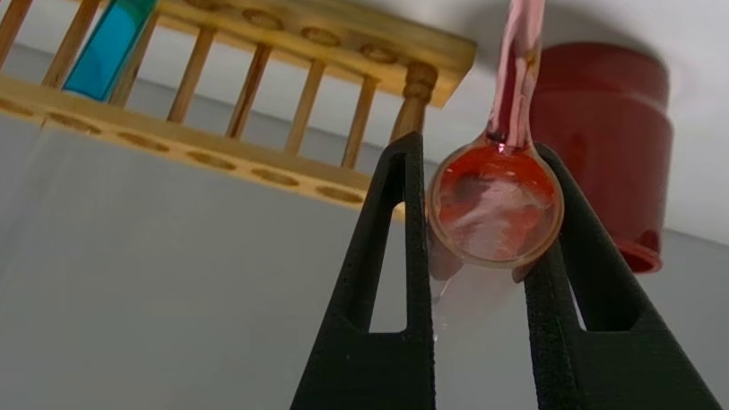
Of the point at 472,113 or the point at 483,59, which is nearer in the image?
the point at 483,59

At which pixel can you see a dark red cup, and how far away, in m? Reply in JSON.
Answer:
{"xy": [607, 126], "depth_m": 0.229}

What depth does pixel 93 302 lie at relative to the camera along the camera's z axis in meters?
0.430

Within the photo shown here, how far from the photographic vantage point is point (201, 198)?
0.452 meters

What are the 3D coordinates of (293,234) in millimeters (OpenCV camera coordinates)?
(-53, 22, 457)

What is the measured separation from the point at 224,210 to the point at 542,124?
0.280 metres

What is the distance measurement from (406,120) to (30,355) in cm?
31.8

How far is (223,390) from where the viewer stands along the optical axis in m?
0.434

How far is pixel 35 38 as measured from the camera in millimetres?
429

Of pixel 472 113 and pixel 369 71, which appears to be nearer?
pixel 369 71

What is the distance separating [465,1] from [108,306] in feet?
1.094

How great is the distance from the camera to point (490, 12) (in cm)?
24.1

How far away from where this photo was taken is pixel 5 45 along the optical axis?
28.5 centimetres

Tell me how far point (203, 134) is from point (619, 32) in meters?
0.179

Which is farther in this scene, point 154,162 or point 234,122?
point 154,162

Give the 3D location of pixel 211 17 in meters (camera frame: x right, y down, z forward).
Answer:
(-0.074, -0.092, 0.286)

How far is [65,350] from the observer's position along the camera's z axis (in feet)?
1.388

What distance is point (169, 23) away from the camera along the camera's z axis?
30.5 cm
